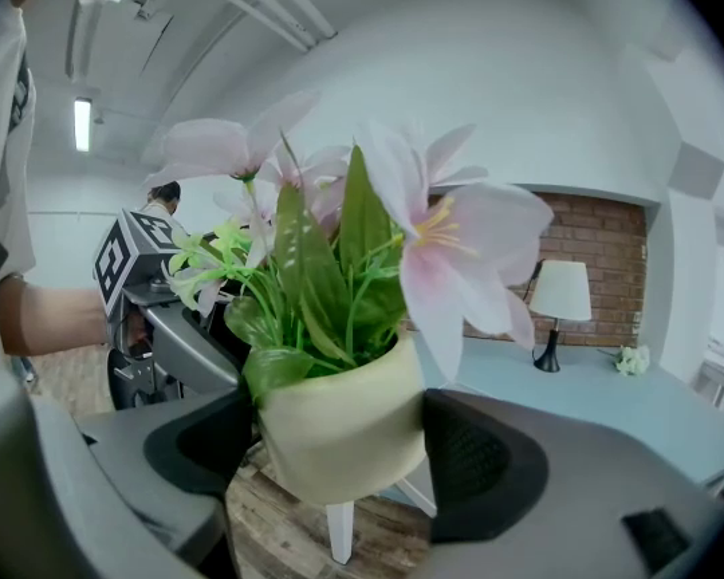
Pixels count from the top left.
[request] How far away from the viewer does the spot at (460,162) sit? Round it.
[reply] About 71 centimeters
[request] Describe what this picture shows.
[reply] A gripper holds a pale pot of pink and white flowers in a room with a light blue table, a lamp, a brick wall section and people at the left.
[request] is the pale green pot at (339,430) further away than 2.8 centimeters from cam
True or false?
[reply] True
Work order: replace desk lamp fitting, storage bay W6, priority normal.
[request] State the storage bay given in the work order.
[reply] Bay W6
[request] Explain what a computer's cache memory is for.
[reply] Cache memory keeps frequently used data close to the processor so it can be reached quickly.
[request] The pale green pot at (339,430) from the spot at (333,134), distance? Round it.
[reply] About 122 centimeters
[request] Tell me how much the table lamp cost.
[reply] I can't tell what the lamp cost from a photo.
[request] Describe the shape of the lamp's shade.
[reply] The lampshade is a tapered cylinder, narrower at the top than at the bottom.
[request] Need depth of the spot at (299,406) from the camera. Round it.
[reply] About 6 centimeters
